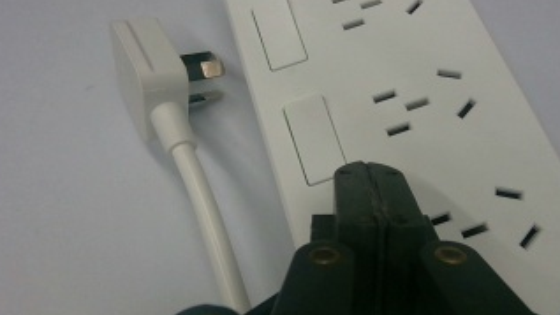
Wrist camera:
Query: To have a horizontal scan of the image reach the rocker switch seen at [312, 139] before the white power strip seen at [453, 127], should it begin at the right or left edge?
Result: Left.
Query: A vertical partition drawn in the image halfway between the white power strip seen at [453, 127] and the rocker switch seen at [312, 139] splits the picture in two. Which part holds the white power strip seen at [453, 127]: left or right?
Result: Right.
